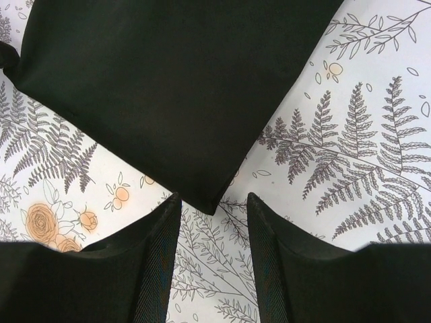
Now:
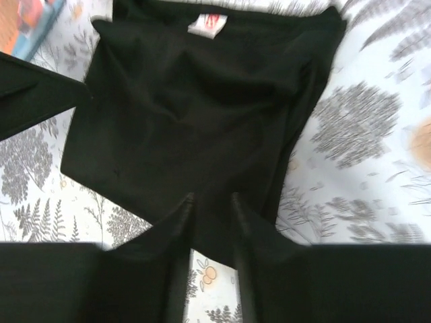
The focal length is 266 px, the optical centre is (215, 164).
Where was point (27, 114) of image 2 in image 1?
moved
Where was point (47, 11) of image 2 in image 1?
out of view
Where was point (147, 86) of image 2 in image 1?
out of view
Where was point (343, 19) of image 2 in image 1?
out of view
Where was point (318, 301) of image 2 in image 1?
on the gripper
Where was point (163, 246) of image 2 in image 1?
on the gripper
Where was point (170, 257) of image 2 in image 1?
on the gripper
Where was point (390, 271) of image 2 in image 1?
on the gripper
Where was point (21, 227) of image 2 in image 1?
out of view
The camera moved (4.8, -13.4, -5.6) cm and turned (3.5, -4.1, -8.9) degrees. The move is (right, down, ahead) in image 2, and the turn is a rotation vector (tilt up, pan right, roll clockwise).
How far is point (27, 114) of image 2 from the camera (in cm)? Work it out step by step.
Match in image 1: it moved, so can't triangulate
Estimated depth ≈ 17.4 cm
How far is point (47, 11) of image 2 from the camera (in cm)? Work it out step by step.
Match in image 1: out of view, so can't triangulate
Estimated depth ≈ 32.0 cm
